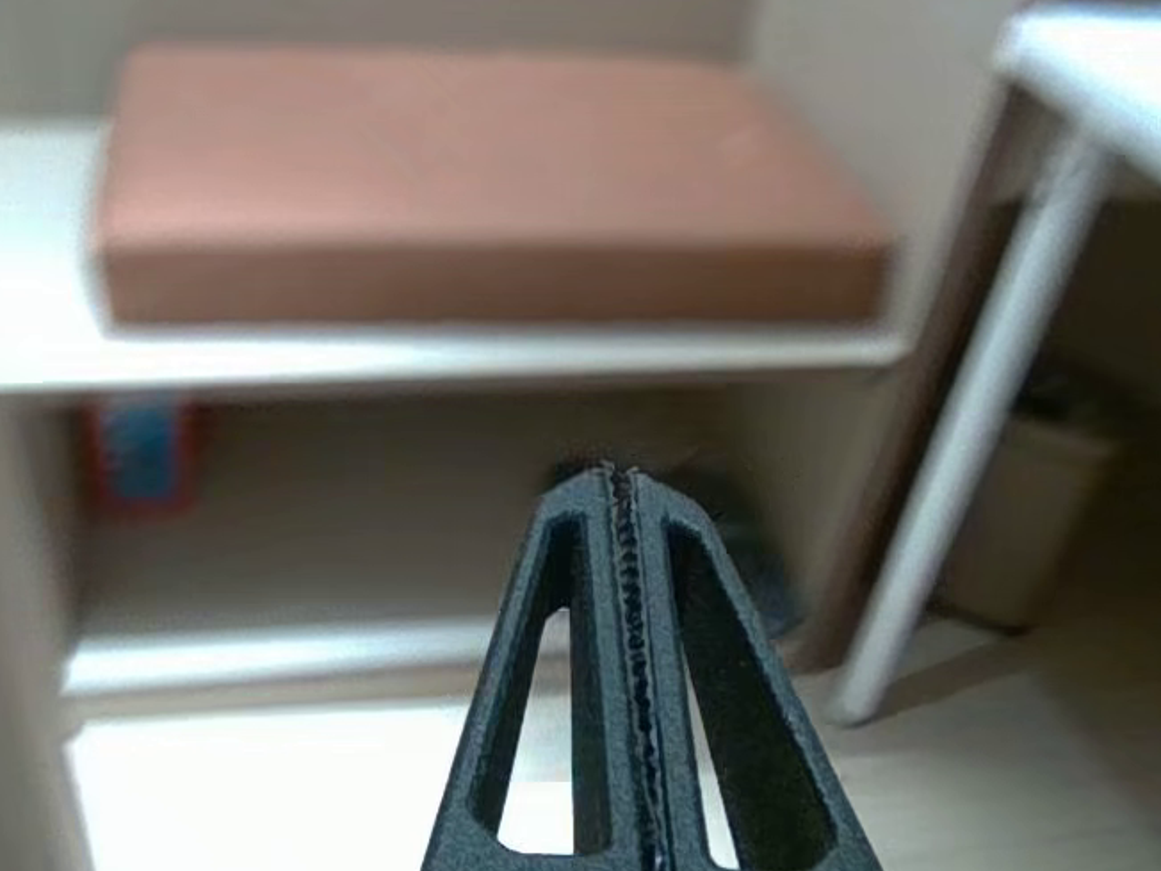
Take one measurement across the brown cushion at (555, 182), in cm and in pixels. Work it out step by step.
Real size ≈ 69.8 cm
Edges: (102, 184), (853, 182)
Apparent size = √((853 - 102)² + (184 - 182)²) = 751 px
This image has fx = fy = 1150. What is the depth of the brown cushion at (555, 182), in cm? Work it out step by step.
Distance = focal length × real size / apparent size = 1150 × 69.8 / 751 = 106.9 cm
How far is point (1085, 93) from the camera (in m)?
0.765
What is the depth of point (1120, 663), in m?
1.371
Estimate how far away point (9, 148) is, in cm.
114.0
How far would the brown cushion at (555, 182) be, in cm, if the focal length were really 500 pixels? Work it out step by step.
Distance = focal length × real size / apparent size = 500 × 69.8 / 751 = 46.5 cm
